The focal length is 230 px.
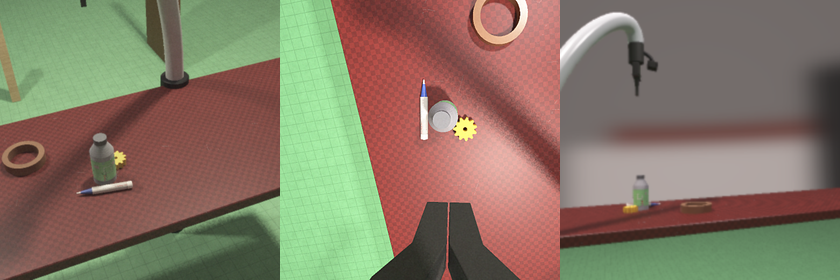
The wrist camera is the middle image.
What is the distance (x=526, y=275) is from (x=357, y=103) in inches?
23.25

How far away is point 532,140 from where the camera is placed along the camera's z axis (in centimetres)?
48.5

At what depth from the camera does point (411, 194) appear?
55.7 centimetres

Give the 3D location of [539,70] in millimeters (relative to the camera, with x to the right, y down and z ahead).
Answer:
(250, -146, 453)

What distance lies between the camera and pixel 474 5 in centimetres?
44.8

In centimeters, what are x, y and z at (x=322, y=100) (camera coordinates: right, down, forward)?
(-49.8, -20.5, 128.1)

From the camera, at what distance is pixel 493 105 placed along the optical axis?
48.3 cm

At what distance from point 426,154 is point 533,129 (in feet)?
0.803

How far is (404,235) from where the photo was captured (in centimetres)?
58.4

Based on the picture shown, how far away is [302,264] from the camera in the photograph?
1.534 metres

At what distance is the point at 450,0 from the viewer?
45.4 cm

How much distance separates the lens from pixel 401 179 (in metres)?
0.553

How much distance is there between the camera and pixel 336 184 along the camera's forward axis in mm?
1377

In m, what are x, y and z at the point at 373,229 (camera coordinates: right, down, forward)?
(-0.266, 0.528, 1.407)

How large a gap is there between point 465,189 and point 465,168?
52mm
